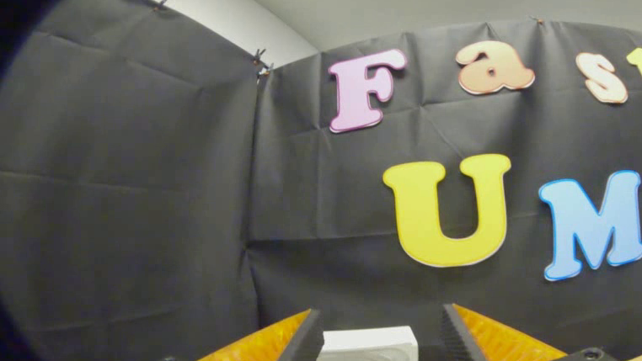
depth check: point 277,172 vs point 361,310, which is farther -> Point 277,172.
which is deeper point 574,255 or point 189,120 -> Probably point 189,120.
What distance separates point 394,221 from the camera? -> Close to 74.2 centimeters.
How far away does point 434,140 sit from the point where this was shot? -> Roughly 74.8 centimeters from the viewpoint.
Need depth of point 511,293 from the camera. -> I'd estimate 52.6 centimeters.
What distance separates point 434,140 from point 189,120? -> Just about 82.0 centimeters.
